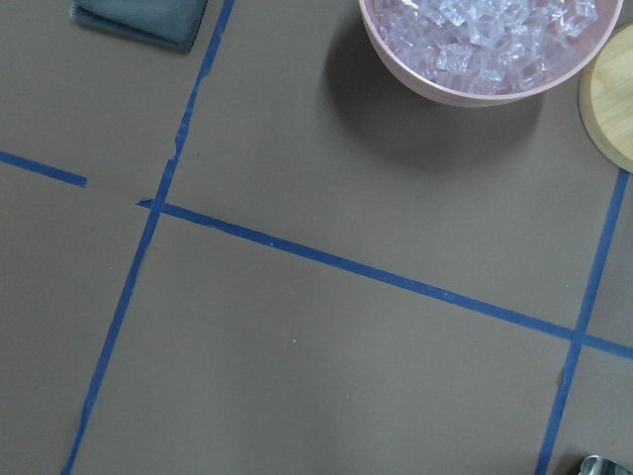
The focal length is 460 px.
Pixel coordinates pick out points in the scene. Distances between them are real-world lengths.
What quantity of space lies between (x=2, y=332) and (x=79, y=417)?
4.22 inches

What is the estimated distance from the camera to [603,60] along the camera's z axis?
411 mm

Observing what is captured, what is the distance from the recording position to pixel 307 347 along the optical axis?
0.413 metres

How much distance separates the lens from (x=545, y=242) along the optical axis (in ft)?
1.357

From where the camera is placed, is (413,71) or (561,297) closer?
(413,71)

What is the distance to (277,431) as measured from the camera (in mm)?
409

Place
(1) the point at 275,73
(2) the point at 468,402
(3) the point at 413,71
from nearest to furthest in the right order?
(3) the point at 413,71 < (2) the point at 468,402 < (1) the point at 275,73

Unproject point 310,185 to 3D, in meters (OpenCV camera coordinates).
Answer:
(-0.007, -0.047, 0.424)

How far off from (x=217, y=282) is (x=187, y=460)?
161 millimetres

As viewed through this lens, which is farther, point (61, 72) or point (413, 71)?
point (61, 72)

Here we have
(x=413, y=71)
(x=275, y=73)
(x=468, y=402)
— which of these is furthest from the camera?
(x=275, y=73)

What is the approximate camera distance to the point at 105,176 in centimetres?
43.0

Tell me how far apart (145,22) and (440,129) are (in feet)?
0.952

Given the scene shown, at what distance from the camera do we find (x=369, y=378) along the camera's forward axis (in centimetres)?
41.0

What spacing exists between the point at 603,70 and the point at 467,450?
361mm

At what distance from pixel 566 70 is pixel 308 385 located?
32.8 centimetres

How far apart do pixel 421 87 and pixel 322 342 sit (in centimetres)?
23.2

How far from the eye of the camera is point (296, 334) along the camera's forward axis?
16.32 inches

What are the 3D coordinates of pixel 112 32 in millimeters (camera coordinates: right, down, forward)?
(-198, -196, 440)

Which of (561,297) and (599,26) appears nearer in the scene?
(599,26)

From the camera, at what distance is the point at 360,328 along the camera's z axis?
41.3cm

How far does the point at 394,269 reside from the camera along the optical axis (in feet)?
1.365

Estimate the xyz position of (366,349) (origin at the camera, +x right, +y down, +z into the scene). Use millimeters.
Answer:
(44, 102, 412)
